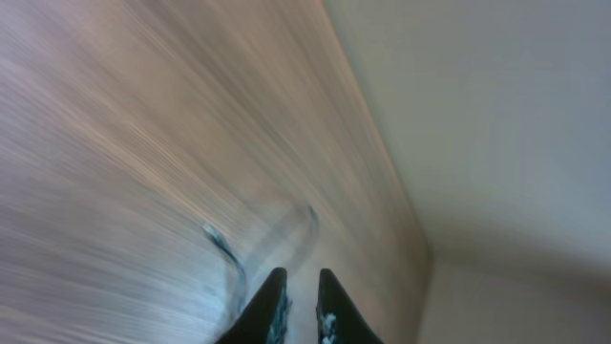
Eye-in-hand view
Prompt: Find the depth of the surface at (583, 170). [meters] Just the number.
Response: 0.562

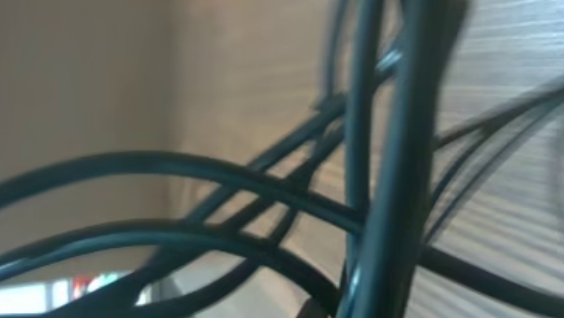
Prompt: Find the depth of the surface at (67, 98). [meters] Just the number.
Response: 0.788

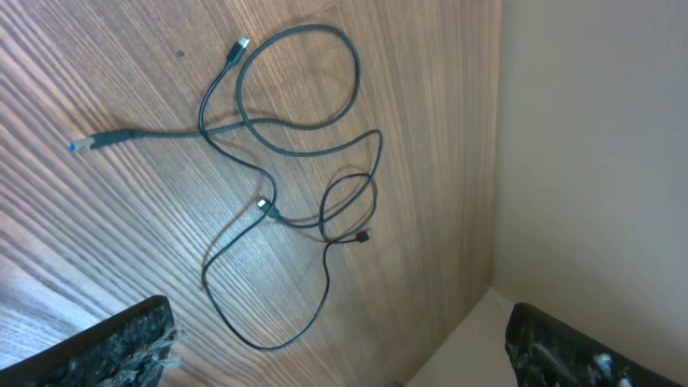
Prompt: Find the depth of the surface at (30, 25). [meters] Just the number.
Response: 0.212

